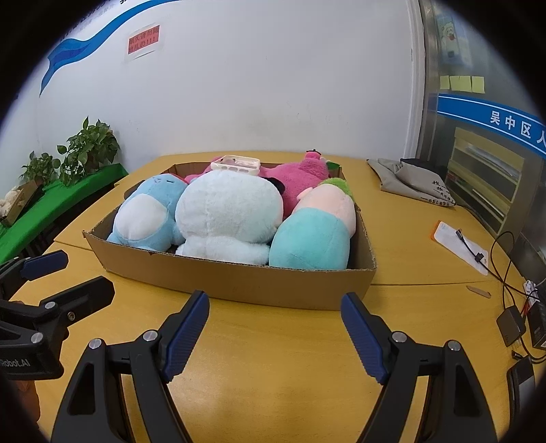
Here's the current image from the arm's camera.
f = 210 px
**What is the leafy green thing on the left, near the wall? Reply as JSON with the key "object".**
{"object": "plant"}

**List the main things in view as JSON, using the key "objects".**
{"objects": ["plush toys", "cardboard box", "table", "plants", "grey cloth item", "cables", "black gripper fingers"]}

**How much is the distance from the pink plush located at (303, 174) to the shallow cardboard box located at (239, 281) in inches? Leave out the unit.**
8.4

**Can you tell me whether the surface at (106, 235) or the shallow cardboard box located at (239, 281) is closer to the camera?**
shallow cardboard box located at (239, 281)

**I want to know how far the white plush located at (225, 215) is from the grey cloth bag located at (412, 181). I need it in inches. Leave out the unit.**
24.9

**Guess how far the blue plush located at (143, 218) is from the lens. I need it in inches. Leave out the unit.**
11.0

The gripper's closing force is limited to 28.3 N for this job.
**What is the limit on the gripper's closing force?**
It is 28.3 N.

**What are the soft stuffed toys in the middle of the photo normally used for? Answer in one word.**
Play

